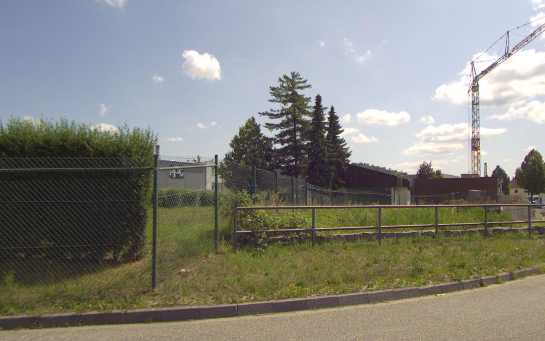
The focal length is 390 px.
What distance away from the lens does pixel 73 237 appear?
7.85 meters

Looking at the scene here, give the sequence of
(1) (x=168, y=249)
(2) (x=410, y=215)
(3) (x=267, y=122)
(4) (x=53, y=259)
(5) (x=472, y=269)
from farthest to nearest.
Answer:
(3) (x=267, y=122) > (2) (x=410, y=215) > (1) (x=168, y=249) > (4) (x=53, y=259) > (5) (x=472, y=269)

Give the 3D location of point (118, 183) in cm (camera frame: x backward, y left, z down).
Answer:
(-763, 292, 25)

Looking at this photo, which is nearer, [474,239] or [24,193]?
[24,193]

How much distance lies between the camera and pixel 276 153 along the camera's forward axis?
54.2m

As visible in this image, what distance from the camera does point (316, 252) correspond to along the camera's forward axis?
833 centimetres

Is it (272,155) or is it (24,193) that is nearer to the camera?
(24,193)

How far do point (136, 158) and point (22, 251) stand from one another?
287 cm

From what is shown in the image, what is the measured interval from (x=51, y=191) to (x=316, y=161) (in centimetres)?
4222

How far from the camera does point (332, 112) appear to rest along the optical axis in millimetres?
54458

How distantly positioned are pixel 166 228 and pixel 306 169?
4158 cm

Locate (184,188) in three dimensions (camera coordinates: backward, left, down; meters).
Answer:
(-37.70, 8.27, 1.64)

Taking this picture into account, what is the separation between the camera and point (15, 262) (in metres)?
7.60

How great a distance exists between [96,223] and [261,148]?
149 feet

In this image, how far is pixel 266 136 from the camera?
54975mm

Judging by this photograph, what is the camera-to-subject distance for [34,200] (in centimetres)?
767

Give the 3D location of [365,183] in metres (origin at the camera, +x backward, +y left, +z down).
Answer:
(-51.82, -12.38, 1.72)

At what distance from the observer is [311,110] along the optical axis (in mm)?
51066

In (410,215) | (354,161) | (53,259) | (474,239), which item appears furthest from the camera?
(354,161)

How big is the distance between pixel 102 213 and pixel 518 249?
970 cm

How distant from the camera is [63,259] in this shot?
774 cm

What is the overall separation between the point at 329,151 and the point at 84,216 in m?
44.0
